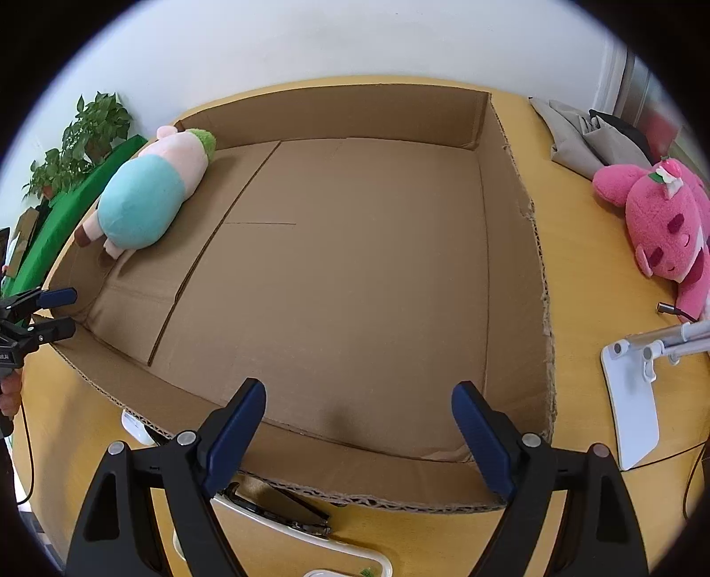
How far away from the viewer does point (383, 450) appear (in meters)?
0.15

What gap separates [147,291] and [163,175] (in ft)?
0.45

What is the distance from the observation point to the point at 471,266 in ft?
0.69

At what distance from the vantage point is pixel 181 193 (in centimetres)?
26.7

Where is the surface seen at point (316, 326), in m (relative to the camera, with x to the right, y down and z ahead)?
(-0.030, 0.015, 0.199)

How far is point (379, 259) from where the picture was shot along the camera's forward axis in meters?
0.22

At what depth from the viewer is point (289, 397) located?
17.7cm

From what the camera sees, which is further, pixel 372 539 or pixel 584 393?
pixel 584 393

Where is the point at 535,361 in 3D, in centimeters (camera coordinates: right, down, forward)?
(8.7, 2.7, 11.0)

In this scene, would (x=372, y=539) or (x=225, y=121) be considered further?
(x=225, y=121)

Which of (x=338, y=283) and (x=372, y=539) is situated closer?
(x=372, y=539)

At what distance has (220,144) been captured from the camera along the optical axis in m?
0.34

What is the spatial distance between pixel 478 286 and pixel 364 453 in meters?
0.15

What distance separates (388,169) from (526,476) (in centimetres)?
29.7

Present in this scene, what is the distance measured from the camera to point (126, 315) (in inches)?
8.81

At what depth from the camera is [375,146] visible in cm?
29.7

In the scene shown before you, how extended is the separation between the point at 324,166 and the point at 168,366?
0.880ft

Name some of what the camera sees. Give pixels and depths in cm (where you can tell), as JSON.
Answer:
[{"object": "tabletop", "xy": [572, 248], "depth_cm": 22.0}, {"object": "pink plush toy", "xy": [660, 226]}]
